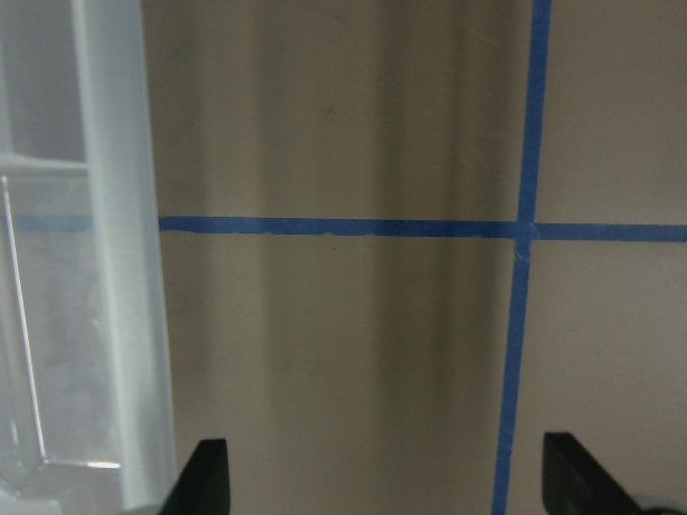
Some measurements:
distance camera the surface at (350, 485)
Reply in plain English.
Around 343 mm.
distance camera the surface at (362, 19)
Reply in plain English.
Around 280 mm.
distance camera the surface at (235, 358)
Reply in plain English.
Around 325 mm.
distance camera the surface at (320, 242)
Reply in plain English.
Around 308 mm.
